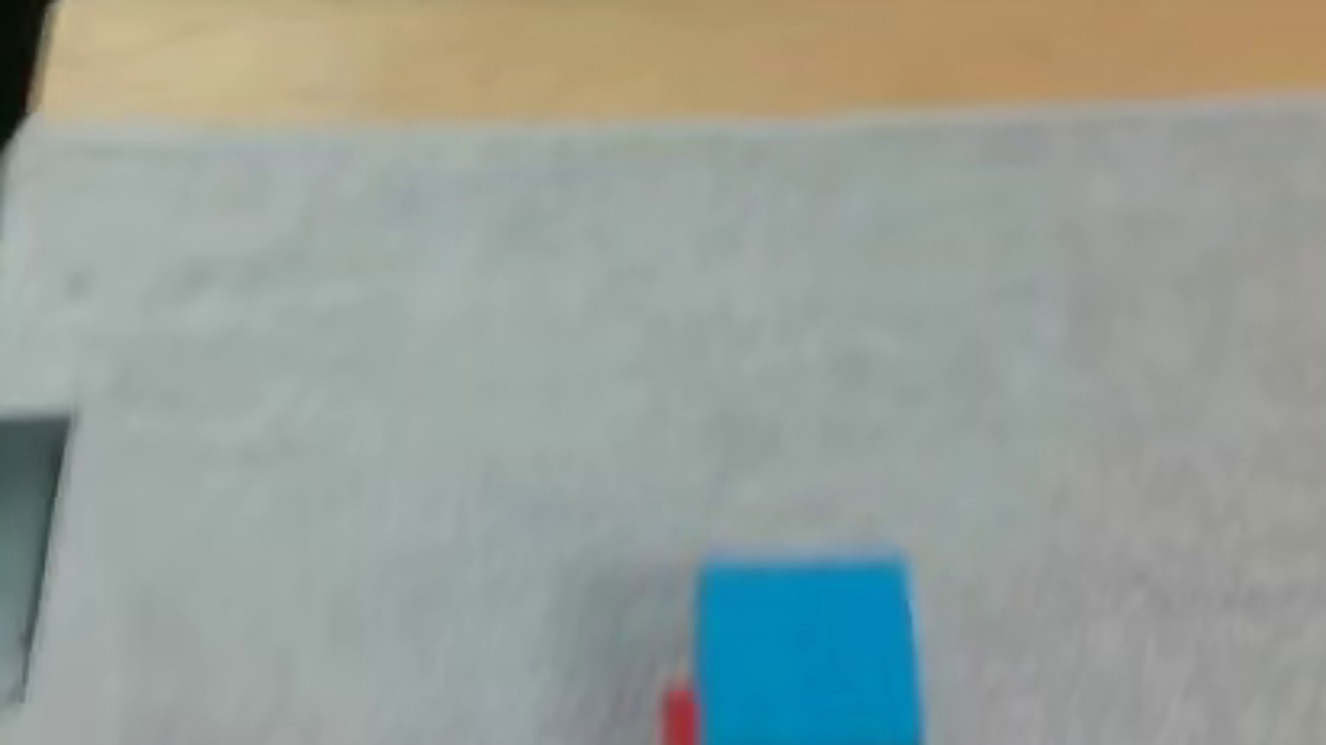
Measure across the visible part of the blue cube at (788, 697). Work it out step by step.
Real size ~ 3.9 cm
Opposite edges: (698, 700), (919, 694)
Size in the image = sqrt((919 - 698)**2 + (700 - 694)**2) = 221 px
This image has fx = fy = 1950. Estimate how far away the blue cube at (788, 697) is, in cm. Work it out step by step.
Depth = focal length * real size / size in the image = 1950 * 3.9 / 221 = 34.4 cm
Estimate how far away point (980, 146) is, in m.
0.510
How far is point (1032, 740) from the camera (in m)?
0.429
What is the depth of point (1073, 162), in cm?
50.7
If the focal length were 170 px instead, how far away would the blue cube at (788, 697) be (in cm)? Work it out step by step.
Depth = focal length * real size / size in the image = 170 * 3.9 / 221 = 3.0 cm
